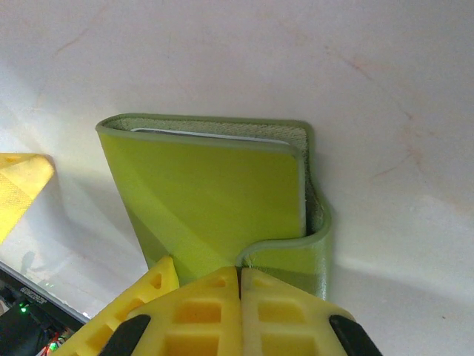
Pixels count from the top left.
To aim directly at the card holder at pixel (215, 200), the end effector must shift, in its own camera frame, up.
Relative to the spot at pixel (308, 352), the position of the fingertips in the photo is higher.
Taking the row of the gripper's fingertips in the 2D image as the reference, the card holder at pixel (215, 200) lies above it.
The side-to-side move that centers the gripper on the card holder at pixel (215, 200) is 0.8 cm left.
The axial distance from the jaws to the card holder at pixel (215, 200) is 1.0 cm.
